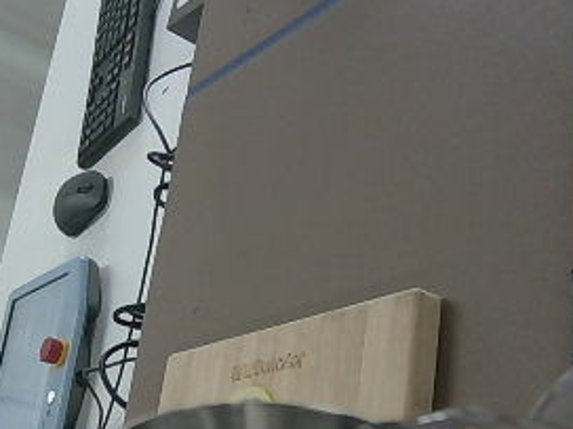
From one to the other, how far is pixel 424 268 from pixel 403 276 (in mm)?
16

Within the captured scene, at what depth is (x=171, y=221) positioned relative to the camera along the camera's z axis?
0.783m

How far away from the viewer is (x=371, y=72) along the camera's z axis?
630 mm

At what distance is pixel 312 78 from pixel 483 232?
0.230 metres

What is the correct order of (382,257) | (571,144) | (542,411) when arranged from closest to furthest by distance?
(542,411) < (571,144) < (382,257)

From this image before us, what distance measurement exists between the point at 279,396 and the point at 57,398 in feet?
1.748

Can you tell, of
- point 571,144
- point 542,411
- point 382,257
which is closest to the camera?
point 542,411

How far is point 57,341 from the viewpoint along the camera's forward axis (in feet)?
3.428

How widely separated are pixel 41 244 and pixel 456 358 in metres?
0.931

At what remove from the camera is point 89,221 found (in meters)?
1.196

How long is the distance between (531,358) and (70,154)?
39.45 inches

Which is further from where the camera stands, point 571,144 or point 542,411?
point 571,144

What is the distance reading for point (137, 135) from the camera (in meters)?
1.173

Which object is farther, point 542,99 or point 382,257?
point 382,257

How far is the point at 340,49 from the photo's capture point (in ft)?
2.200

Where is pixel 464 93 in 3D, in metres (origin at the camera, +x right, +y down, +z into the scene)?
(0.095, -0.065, 0.551)

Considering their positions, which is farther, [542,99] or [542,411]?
[542,99]

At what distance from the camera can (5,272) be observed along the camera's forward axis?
1.402 meters

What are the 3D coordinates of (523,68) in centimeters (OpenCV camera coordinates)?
(11.9, -7.4, 52.1)

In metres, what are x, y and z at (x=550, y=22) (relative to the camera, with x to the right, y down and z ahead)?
(0.131, -0.096, 0.517)

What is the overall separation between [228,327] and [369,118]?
6.50 inches

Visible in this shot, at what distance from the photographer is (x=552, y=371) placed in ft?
1.414

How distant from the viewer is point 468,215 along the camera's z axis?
0.510 metres
